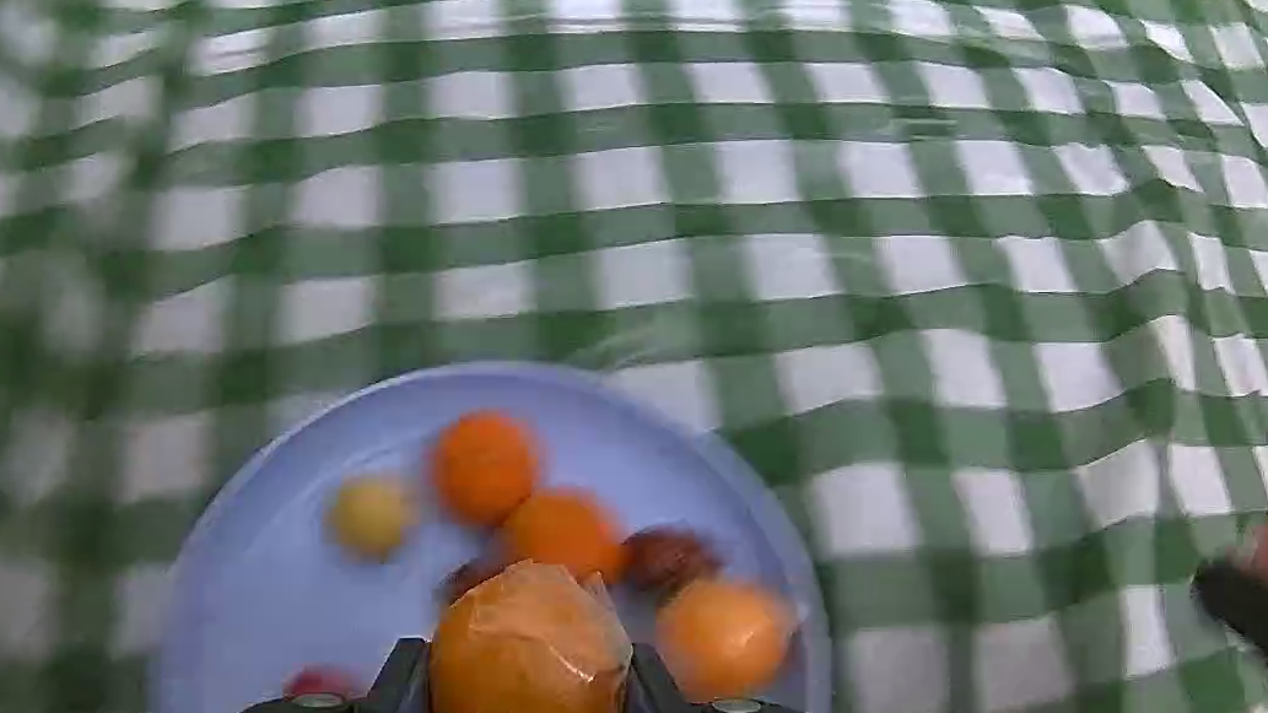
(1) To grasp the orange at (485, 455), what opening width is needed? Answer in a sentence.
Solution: The real-world width of the orange at (485, 455) is close to 3.6 cm.
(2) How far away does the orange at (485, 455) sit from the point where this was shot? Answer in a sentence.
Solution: The orange at (485, 455) has a depth from the camera of 29.1 cm.
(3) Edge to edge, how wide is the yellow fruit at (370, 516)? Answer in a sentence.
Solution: The breadth of the yellow fruit at (370, 516) is about 2.6 cm.
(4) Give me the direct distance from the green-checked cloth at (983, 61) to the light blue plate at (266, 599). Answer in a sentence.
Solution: A string stretched from the green-checked cloth at (983, 61) to the light blue plate at (266, 599) would measure 44.0 cm.
